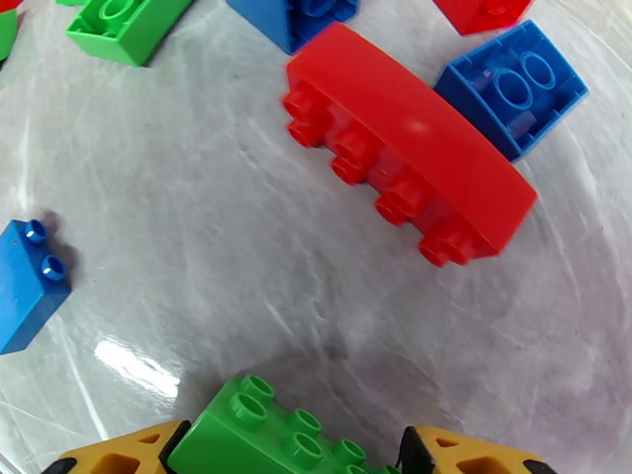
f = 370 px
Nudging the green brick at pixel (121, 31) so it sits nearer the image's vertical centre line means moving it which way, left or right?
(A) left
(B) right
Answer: (B)
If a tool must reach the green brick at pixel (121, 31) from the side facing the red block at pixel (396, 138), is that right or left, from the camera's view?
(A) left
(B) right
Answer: (B)
